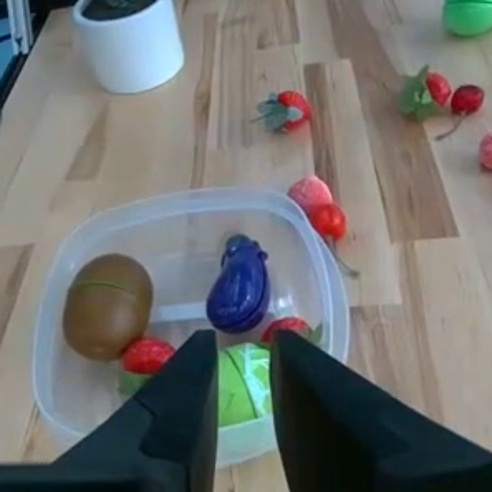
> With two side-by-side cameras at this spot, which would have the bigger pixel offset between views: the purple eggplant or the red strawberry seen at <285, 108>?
the purple eggplant
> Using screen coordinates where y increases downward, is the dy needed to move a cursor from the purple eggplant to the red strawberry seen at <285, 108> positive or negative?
negative
